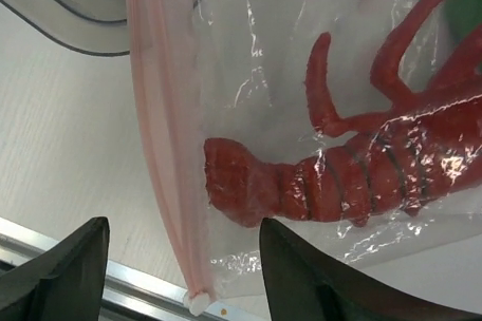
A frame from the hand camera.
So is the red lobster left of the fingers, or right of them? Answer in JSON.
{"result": "right"}
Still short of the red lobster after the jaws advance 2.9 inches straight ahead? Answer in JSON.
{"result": false}
